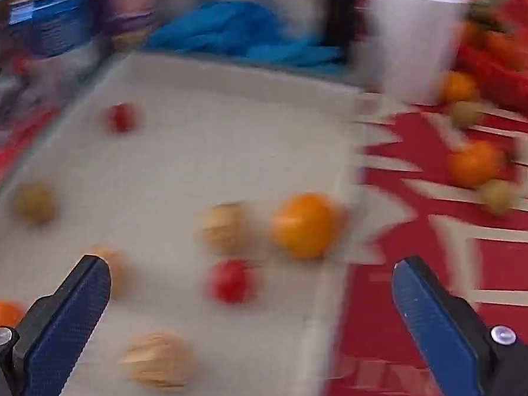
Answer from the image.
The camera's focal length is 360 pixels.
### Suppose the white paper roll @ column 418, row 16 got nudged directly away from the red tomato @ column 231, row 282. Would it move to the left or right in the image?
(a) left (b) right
(b)

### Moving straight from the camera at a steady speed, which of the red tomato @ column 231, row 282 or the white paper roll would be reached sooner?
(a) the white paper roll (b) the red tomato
(b)

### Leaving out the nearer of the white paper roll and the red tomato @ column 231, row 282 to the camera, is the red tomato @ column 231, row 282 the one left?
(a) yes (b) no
(b)

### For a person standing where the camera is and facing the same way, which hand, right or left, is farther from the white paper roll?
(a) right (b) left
(b)

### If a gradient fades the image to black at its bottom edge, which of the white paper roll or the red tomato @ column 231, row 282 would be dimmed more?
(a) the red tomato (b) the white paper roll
(a)

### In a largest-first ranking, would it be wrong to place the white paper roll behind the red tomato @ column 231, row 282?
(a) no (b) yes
(b)

